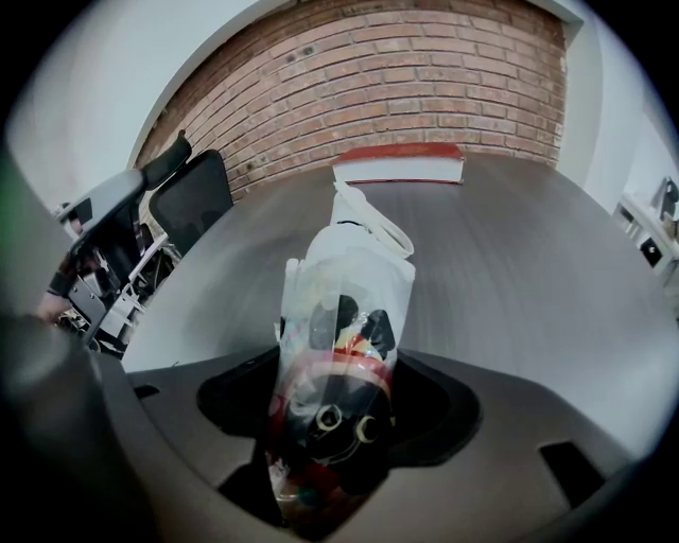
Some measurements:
(1) How much extra distance from the camera does the point at (284,153) have compared with the point at (371,150)? Reply in plain English.
Solution: 27.2 cm.
(2) How much extra distance from the camera does the point at (476,211) have compared with the point at (445,323)? Reply in plain English.
Solution: 7.4 cm.
(3) How much extra distance from the camera does the point at (216,171) have compared with the point at (334,165)? Reply in plain English.
Solution: 20.7 cm.
